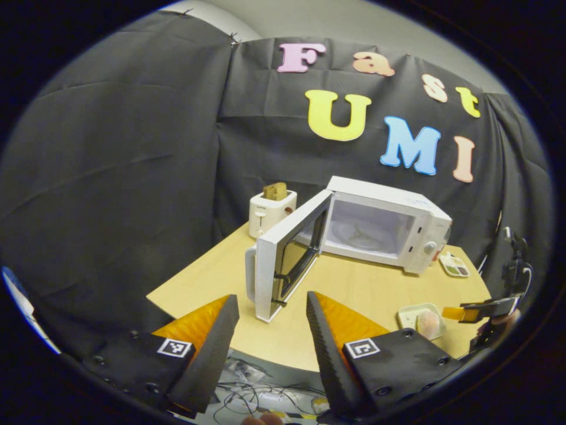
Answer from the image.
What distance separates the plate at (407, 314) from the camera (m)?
0.385
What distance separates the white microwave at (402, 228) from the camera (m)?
0.619
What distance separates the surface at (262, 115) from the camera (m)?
0.944
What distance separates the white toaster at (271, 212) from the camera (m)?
0.697
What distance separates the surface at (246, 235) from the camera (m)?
0.800
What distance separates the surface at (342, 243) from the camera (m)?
0.689
